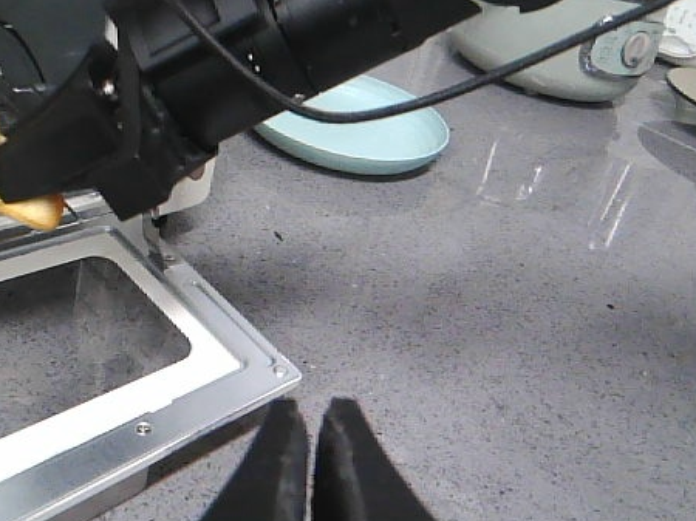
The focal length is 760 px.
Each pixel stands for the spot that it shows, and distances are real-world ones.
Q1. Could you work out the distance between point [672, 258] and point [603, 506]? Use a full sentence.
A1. Measured in 3D, the distance from point [672, 258] to point [603, 506] is 0.301 metres.

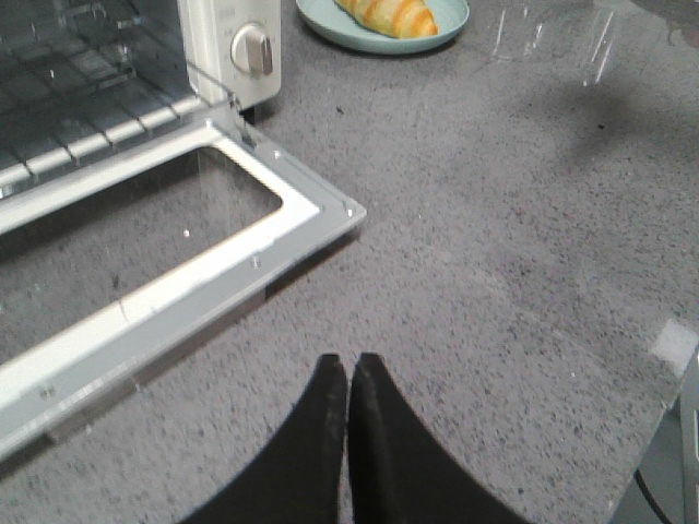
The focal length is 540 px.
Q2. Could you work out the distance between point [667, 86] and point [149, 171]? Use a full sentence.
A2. Measured in 3D, the distance from point [667, 86] to point [149, 171] is 0.512 metres.

